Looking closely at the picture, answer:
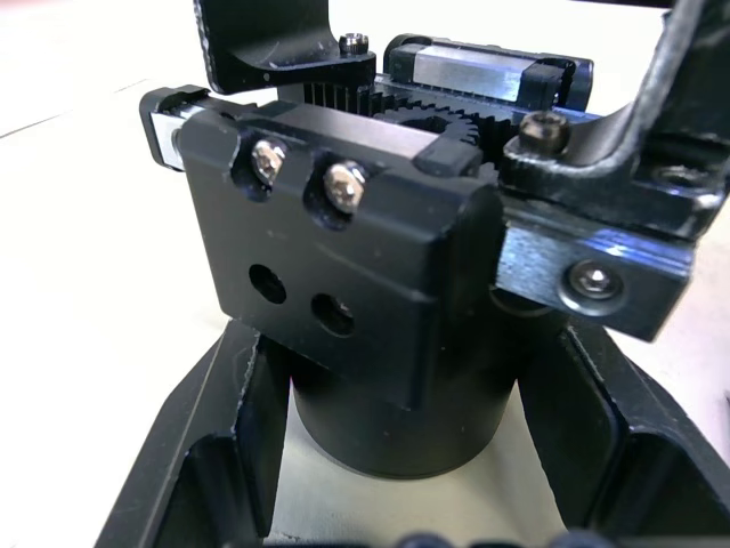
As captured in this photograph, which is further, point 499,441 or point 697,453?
point 499,441

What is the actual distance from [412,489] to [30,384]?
8.8cm

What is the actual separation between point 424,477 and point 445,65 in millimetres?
77

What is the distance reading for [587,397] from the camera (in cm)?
6.4

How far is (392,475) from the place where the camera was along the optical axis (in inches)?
3.38

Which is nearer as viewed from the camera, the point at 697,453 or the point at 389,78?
the point at 697,453

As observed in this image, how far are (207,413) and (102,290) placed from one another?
81 millimetres

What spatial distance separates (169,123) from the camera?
0.228 ft

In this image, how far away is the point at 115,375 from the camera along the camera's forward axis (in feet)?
0.338

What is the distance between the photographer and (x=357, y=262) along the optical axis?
0.054 meters

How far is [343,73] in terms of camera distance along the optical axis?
0.075 m

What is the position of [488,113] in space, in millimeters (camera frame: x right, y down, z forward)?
(19, -24, 68)

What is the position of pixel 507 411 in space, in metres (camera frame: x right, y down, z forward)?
(0.030, 0.029, 0.094)

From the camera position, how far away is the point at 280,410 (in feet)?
0.245

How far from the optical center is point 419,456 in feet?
0.266

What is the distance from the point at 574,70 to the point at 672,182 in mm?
38

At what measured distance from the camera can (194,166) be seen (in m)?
0.060

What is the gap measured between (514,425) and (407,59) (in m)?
0.075

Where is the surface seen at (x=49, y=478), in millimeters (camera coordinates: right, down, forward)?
(-61, 40, 86)

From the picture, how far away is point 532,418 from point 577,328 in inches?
0.72
